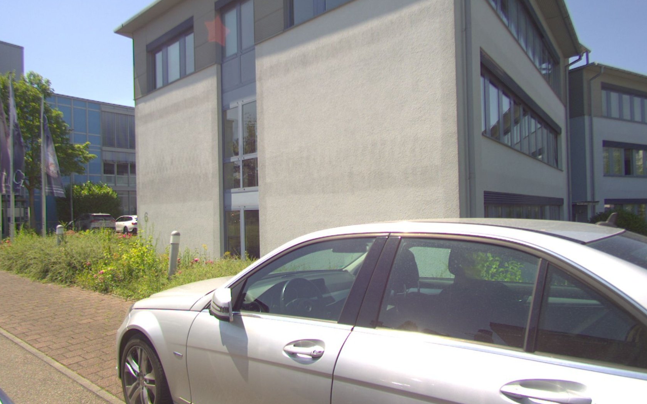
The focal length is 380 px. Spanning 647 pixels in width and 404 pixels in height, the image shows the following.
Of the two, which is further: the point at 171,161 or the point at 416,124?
the point at 171,161

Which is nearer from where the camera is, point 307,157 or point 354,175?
point 354,175

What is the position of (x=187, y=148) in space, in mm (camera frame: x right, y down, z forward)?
(-4788, -1852, 13302)

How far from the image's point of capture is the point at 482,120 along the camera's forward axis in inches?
344

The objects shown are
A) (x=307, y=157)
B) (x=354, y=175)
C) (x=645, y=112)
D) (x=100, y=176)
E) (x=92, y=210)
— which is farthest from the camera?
(x=100, y=176)

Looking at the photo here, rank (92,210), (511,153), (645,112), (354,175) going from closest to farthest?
(354,175) → (511,153) → (645,112) → (92,210)

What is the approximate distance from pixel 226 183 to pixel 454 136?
7.53 metres

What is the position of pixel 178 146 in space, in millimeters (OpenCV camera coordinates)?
(-5268, -1956, 13679)

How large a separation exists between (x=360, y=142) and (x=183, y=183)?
7.44 metres

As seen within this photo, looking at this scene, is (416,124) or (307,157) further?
(307,157)

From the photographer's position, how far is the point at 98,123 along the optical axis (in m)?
34.6

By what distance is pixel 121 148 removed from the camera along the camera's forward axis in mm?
35890

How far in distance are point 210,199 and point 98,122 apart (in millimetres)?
28885

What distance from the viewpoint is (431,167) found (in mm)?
7879

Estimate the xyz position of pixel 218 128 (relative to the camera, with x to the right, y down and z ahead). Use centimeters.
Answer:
(-341, -233, 1232)

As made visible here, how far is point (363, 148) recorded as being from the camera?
8897 millimetres

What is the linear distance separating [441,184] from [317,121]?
3.56 m

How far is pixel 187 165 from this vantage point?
13.3 metres

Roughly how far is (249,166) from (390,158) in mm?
5887

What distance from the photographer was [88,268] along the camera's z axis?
805 cm

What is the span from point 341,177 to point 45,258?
7.23 m

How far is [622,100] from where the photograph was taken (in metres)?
23.9

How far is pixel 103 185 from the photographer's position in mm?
34744
